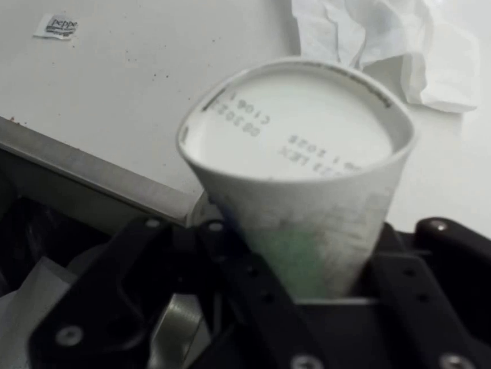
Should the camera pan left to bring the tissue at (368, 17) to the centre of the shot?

no

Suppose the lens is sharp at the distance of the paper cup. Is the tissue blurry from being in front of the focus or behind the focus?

behind the focus

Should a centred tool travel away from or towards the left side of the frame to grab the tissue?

away from

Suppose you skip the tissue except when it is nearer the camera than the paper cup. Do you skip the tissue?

yes

